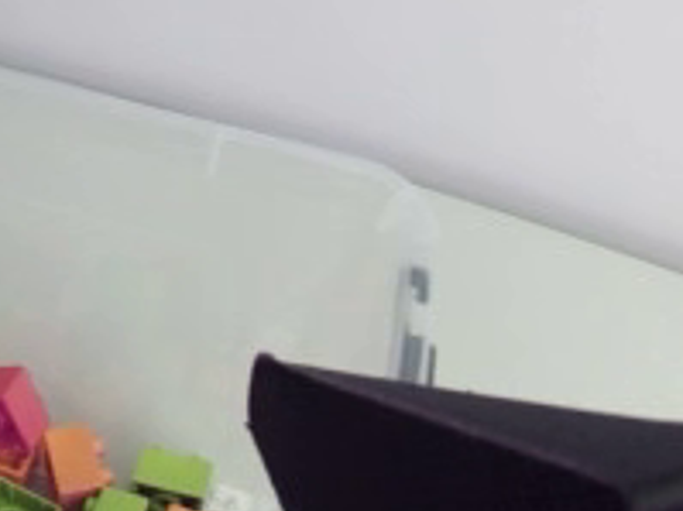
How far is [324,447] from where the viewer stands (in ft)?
0.308

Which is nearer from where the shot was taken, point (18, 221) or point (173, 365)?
point (18, 221)

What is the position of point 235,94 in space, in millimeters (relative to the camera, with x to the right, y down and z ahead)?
(-72, -112, 534)

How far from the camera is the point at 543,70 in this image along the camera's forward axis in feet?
1.582

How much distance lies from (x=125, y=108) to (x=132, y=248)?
0.051 meters

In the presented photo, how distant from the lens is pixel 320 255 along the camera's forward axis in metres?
0.254

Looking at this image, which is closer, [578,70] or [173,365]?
[173,365]

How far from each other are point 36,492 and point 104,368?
0.063m

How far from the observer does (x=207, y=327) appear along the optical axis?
0.909ft

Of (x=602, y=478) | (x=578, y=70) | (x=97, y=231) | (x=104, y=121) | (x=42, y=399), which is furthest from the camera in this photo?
(x=578, y=70)

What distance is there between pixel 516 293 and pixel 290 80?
0.205 metres

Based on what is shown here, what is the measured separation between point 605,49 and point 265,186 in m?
0.315

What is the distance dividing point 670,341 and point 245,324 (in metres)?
0.337

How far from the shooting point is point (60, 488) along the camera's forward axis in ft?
0.939

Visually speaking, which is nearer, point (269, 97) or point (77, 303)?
point (77, 303)

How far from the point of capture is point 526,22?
464 mm

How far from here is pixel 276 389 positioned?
10.6 cm

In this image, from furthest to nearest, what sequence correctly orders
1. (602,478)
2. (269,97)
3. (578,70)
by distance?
1. (269,97)
2. (578,70)
3. (602,478)

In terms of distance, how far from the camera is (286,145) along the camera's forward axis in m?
0.239

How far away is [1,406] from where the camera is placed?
0.282m

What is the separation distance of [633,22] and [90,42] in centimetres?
37.5

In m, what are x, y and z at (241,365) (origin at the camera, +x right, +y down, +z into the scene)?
(-0.036, 0.040, 0.287)

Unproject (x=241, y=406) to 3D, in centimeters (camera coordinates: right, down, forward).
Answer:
(-3.7, 5.9, 30.1)
